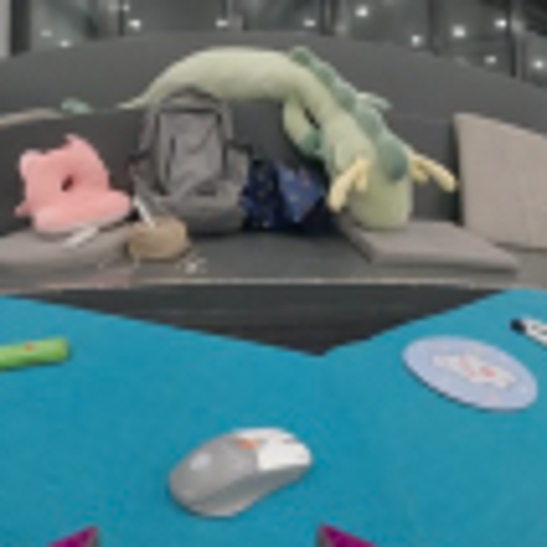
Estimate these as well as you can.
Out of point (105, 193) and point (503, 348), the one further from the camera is point (105, 193).
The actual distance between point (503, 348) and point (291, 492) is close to 0.47m.
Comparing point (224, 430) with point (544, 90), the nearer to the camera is point (224, 430).
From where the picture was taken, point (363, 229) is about 1.27m away.
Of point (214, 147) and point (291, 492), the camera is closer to point (291, 492).
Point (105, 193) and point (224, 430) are 1.02m apart.
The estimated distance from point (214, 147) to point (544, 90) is 2.06m.
